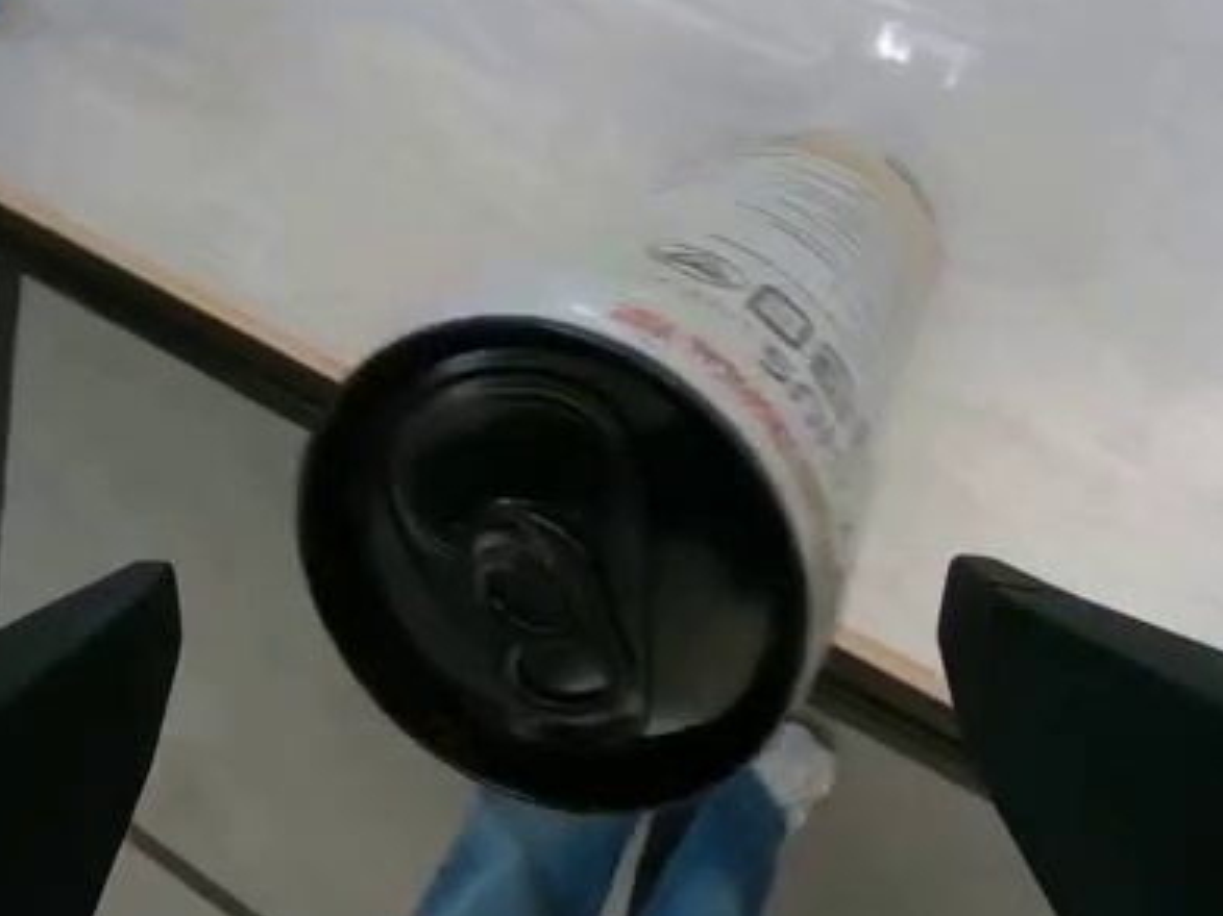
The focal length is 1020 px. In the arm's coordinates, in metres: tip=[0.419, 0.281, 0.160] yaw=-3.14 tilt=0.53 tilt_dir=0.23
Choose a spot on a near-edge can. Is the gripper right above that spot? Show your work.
Near-edge can: pixel (627, 479)
Spot straight below the gripper: (584, 618)
Gap right in the picture: about 0.003 m
Gap up in the picture: about 0.019 m
Picture right, in the arm's axes = (cos(yaw), sin(yaw)) = (cos(-3.14), sin(-3.14)) = (-1.000, -0.002)
Picture up, in the arm's axes = (-sin(yaw), cos(yaw)) = (0.002, -1.000)
Move = gap right * picture right + gap up * picture up = 0.003 * (-1.000, -0.002) + 0.019 * (0.002, -1.000) = (-0.003, -0.019) m
New position = tip + move = (0.419, 0.281) + (-0.003, -0.019) = (0.416, 0.262) m
Length of the move = sqrt((-0.003)^2 + (-0.019)^2) = 0.019 m
Lined up (within 0.02 m)? 0.019 < 0.02, so yes
